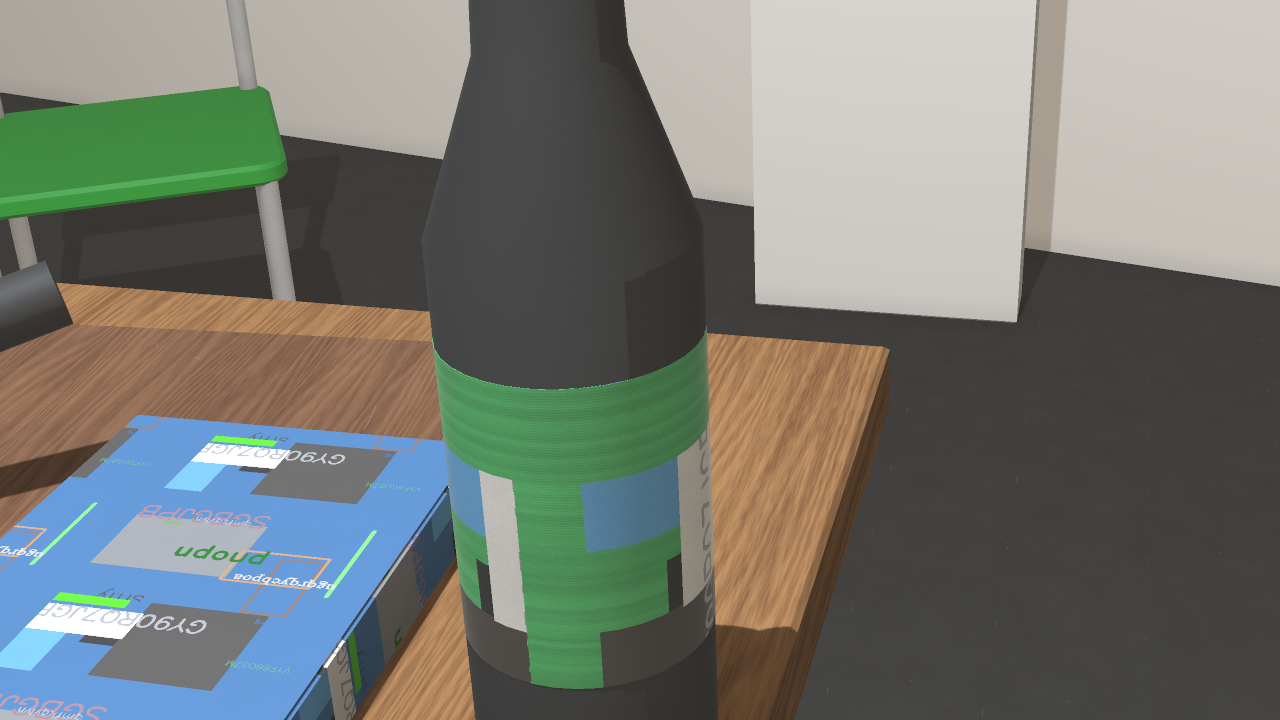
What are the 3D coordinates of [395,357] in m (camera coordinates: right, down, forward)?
(-0.092, -0.001, 0.614)

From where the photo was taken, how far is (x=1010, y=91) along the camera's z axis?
2.551 metres

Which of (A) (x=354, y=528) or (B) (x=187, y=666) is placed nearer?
(B) (x=187, y=666)

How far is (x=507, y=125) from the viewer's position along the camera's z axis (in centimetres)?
31.8

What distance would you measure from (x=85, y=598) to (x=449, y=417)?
0.146m

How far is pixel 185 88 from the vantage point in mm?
3939

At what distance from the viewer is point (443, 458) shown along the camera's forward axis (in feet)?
1.620

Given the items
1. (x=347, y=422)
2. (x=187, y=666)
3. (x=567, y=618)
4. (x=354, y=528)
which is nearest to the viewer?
(x=567, y=618)

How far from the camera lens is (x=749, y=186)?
3.257 meters

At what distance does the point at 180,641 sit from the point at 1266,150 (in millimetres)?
2623

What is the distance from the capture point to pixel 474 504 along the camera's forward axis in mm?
352

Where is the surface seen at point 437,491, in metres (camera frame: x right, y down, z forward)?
(-0.059, 0.039, 0.476)

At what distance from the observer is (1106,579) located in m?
2.036

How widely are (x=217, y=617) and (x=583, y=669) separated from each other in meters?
0.116

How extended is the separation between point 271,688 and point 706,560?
11.3 cm

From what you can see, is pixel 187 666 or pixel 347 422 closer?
pixel 187 666

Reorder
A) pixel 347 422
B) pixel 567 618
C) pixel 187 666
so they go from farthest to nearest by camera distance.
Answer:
pixel 347 422
pixel 187 666
pixel 567 618

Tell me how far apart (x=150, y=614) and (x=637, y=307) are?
179mm

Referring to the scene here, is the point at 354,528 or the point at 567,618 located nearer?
the point at 567,618

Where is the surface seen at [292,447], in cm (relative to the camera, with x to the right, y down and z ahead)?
(-10.8, 2.7, 50.5)

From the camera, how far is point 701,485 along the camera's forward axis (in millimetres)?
360

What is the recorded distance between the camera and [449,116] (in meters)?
3.567

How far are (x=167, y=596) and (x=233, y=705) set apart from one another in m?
0.056
